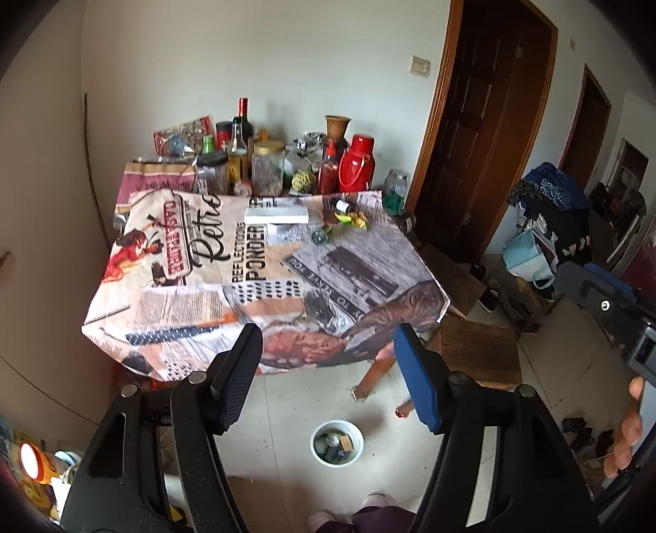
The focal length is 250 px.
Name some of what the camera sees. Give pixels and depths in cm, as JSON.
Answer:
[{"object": "newspaper-print cloth", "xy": [262, 282], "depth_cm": 47.4}, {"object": "white trash bucket", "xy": [336, 442], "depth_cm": 78.0}, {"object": "flat white box", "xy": [276, 213], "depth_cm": 59.3}, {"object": "wooden stool", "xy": [477, 349], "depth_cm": 71.6}, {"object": "red thermos", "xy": [355, 170], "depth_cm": 69.1}, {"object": "small can", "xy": [320, 237], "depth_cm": 54.7}]

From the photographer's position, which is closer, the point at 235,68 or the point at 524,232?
the point at 235,68

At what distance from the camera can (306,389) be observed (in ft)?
3.288

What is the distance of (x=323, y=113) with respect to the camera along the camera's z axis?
86.2cm

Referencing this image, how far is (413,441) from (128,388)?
1.156m

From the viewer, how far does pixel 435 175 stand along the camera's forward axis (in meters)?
1.897

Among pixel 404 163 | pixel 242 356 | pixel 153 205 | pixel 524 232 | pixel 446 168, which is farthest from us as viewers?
pixel 446 168

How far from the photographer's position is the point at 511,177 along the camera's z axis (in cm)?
128.7

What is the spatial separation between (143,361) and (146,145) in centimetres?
83.5

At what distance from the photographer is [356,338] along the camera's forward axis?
48.2cm

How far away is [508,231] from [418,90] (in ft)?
4.093

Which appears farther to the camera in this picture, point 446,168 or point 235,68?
point 446,168

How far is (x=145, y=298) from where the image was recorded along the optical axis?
1.314 feet

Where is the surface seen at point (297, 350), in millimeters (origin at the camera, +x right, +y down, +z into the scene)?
(-60, 169, 468)

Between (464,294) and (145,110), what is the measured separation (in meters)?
1.460

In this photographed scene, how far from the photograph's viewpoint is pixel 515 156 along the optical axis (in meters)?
1.206

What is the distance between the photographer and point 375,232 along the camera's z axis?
25.22 inches

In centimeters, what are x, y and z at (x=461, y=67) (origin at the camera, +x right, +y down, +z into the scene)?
(99.5, -147.9, 125.5)
